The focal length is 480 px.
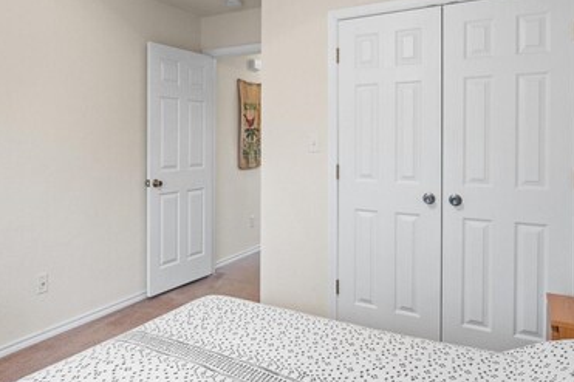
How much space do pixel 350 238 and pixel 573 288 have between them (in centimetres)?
113

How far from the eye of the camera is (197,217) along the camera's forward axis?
14.2ft

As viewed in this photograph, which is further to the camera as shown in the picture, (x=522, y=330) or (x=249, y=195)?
(x=249, y=195)

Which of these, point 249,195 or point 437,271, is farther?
point 249,195

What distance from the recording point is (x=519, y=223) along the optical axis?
2.79 metres

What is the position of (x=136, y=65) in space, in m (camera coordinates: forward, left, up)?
(3.59, 1.18, 0.99)

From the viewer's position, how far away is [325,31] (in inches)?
122

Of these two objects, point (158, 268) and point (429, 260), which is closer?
point (429, 260)

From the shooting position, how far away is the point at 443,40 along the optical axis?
284 centimetres

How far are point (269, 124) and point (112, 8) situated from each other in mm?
1465

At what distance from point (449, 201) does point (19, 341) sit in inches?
106

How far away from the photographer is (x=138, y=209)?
147 inches

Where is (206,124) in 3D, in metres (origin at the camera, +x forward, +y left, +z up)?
(4.30, 0.74, 0.61)

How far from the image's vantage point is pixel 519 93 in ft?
8.88

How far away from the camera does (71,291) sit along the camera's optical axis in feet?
10.5

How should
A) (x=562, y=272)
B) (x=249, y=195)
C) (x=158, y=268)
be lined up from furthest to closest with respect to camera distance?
(x=249, y=195), (x=158, y=268), (x=562, y=272)

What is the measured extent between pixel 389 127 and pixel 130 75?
1957 millimetres

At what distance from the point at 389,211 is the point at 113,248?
1985 mm

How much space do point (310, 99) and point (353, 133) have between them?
1.20 feet

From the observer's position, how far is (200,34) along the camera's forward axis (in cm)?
430

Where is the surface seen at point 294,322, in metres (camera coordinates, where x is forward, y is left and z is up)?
(1.98, -0.02, -0.51)

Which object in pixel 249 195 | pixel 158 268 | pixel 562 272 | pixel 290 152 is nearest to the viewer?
pixel 562 272

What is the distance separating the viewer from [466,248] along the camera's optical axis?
2.90 m
